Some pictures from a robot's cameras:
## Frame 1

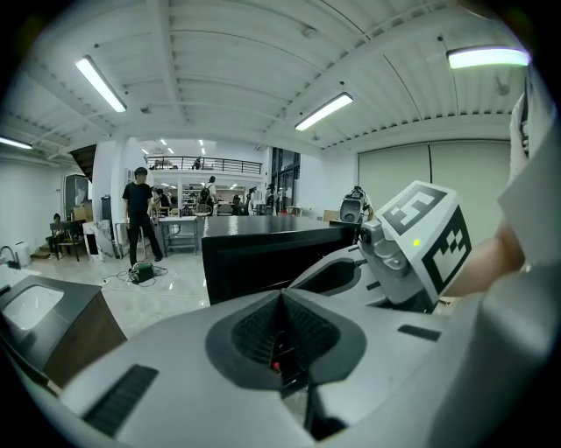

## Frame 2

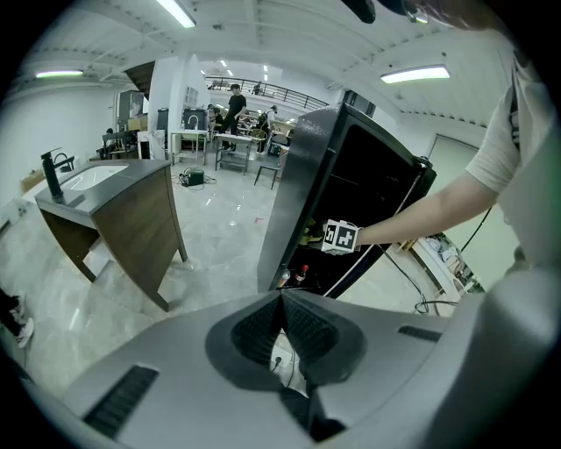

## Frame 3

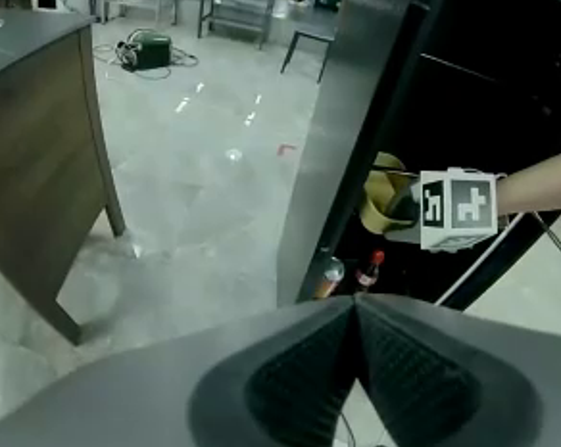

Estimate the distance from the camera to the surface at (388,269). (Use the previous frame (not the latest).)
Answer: Estimated at 1.54 m.
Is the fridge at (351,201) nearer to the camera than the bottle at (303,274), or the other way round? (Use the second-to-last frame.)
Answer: The fridge, I think.
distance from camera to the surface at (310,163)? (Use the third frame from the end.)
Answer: The depth is 4.37 m.
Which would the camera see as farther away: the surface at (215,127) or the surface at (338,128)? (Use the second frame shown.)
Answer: The more distant is the surface at (215,127).
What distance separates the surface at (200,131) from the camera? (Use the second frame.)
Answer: Roughly 2.32 m from the viewpoint.
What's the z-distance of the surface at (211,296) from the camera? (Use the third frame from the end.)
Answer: Estimated at 0.19 m.
